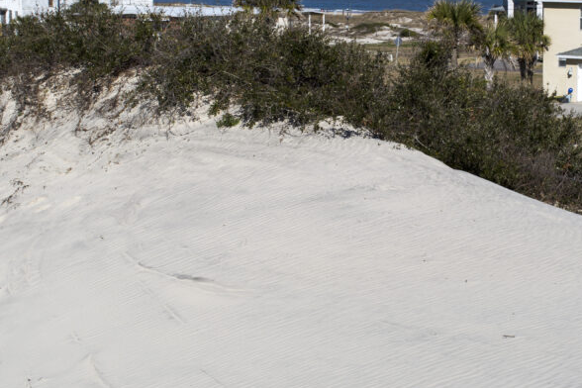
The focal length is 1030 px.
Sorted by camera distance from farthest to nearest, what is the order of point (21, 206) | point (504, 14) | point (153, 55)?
point (504, 14), point (153, 55), point (21, 206)

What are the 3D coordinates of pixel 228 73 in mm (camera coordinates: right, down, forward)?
(-1055, -2031, 17621)

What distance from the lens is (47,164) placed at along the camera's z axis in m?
17.3

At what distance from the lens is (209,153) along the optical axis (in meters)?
16.3

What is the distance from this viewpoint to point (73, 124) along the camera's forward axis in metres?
18.6

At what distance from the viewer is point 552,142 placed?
1768 cm

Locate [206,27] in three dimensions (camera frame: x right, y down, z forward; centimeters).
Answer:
(-150, -297, 1860)

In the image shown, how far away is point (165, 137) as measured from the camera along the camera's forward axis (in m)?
17.3

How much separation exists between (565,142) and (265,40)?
5570 mm

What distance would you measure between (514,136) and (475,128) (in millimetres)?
1467

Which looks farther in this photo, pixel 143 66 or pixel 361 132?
pixel 143 66

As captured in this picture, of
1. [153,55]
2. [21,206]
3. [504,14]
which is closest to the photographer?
[21,206]

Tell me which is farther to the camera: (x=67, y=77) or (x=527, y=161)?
(x=67, y=77)

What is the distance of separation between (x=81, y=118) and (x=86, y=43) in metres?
1.80

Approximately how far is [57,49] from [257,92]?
16.8 feet

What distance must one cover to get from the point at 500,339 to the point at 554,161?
8257mm

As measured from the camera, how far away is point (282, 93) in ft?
54.9

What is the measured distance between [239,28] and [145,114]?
224 cm

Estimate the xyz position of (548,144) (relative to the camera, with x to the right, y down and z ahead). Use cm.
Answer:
(447, -85, 1763)

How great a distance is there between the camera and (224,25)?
1855cm

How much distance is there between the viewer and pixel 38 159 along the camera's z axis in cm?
1754

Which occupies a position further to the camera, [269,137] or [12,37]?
[12,37]

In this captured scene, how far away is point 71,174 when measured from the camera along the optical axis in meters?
16.8
